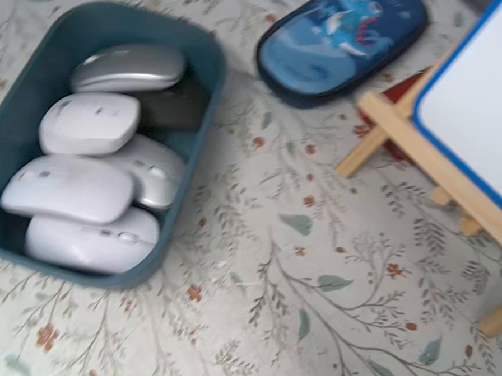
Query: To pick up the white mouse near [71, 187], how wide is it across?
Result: 2.0 inches
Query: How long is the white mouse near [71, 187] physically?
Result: 4.0 inches
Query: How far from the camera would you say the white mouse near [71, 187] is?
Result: 11.9 inches
